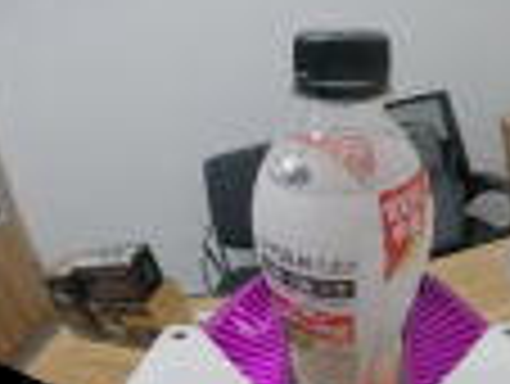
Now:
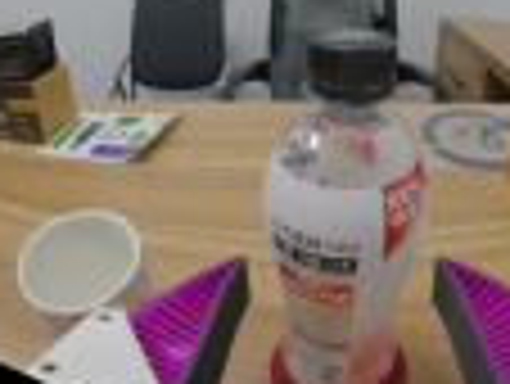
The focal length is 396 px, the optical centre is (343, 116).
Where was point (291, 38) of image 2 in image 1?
hidden
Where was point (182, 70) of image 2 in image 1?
hidden
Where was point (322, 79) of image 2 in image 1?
moved
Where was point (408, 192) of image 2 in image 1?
moved
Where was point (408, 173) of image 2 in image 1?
moved
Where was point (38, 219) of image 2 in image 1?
out of view
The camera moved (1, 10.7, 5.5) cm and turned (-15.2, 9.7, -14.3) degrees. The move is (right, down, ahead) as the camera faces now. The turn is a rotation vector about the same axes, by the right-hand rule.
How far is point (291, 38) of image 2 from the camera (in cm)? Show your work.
Match in image 1: hidden, so can't triangulate
Depth ~ 113.9 cm
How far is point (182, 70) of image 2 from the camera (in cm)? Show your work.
Match in image 1: hidden, so can't triangulate
Depth ~ 135.3 cm
